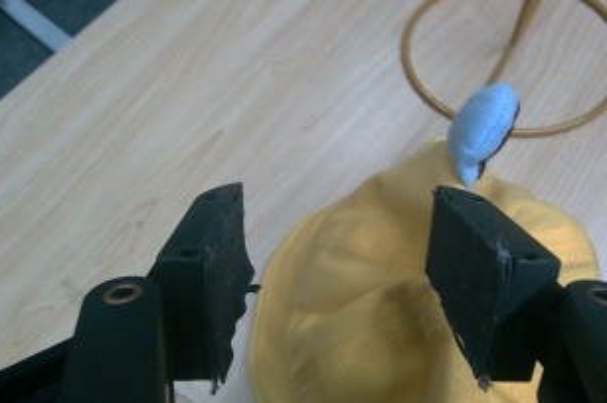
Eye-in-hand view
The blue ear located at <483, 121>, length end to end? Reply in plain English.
Judging from the image, the blue ear located at <483, 121> is about 1.2 inches long.
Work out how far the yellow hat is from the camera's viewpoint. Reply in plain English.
From the viewpoint of this photo, the yellow hat is 6.2 inches away.
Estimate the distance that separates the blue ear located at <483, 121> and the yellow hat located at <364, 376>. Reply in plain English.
The blue ear located at <483, 121> and the yellow hat located at <364, 376> sit about 3.9 inches from each other.
